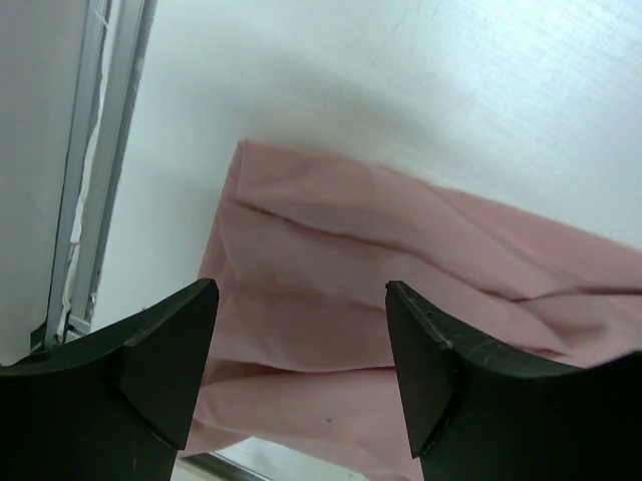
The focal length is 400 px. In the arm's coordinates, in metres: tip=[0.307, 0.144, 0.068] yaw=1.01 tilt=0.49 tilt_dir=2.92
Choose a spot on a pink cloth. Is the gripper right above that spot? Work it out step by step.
Pink cloth: pixel (313, 232)
Where the gripper would land: (321, 236)
Offset right in the image: about -0.004 m
Offset up in the image: about 0.002 m
Image right, in the arm's axes = (cos(yaw), sin(yaw)) = (cos(1.01), sin(1.01)) = (0.532, 0.847)
Image up, in the arm's axes = (-sin(yaw), cos(yaw)) = (-0.847, 0.532)
Move = offset right * image right + offset up * image up = -0.004 * (0.532, 0.847) + 0.002 * (-0.847, 0.532) = (-0.004, -0.002) m
New position = tip + move = (0.307, 0.144) + (-0.004, -0.002) = (0.303, 0.142) m
Distance to move = sqrt((-0.004)^2 + (-0.002)^2) = 0.004 m
Lined up (within 0.02 m)? 0.004 < 0.02, so yes
